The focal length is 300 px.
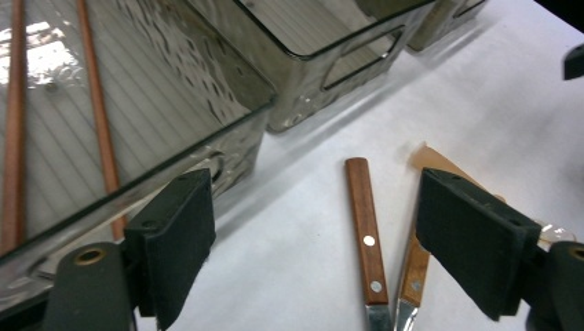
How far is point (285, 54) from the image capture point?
0.159 m

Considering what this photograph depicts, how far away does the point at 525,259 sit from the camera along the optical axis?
6.6 cm

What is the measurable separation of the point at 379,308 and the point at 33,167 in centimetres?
21.8

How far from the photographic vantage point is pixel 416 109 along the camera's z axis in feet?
0.888

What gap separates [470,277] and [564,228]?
0.796ft

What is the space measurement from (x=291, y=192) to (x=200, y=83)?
9.6 centimetres

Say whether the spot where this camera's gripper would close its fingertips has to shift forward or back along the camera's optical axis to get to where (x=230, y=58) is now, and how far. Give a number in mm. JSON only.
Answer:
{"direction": "forward", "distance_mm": 43}

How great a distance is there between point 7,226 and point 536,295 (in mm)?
218

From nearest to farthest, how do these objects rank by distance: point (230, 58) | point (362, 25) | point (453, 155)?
1. point (230, 58)
2. point (453, 155)
3. point (362, 25)

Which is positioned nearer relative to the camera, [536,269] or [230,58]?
[536,269]

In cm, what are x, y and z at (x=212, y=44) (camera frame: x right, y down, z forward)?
(-4.3, -6.6, 16.2)

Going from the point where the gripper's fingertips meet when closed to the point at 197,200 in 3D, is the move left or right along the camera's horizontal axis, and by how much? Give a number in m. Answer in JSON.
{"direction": "left", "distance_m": 0.036}

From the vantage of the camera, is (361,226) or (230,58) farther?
(361,226)

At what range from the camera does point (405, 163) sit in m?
0.239

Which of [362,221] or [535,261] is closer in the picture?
[535,261]

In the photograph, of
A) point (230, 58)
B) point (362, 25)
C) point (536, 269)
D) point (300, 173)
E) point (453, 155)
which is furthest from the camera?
point (362, 25)

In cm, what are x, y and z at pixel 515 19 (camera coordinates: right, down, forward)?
(29.5, -19.2, 39.1)

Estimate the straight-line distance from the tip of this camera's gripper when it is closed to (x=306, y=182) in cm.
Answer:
9.8

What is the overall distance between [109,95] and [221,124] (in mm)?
79

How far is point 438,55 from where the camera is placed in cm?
31.7

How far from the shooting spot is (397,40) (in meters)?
0.234

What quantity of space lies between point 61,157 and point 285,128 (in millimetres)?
143

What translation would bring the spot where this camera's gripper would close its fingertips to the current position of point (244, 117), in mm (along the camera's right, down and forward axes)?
(-31, -29, 19)

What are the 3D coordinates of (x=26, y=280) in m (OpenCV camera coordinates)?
(-0.095, 0.041, 0.106)

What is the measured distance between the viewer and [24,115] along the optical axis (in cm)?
18.6

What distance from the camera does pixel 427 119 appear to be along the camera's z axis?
26.8cm

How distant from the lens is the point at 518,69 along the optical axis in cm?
33.9
